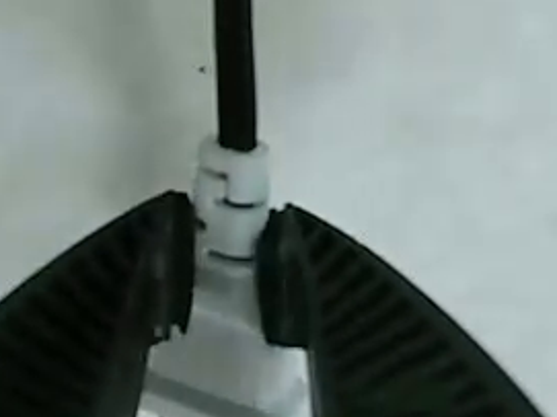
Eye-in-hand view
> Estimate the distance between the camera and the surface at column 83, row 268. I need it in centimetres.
11.5
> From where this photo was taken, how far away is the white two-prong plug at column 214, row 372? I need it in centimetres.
13.7
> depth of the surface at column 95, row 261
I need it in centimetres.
11.6
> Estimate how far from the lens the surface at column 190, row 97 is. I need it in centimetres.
13.4
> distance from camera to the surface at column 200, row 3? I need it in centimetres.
12.6
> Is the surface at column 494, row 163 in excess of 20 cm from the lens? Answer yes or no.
No.
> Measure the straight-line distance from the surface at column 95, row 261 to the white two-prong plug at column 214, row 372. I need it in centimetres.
3.0
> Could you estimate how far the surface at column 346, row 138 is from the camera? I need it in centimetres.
13.8
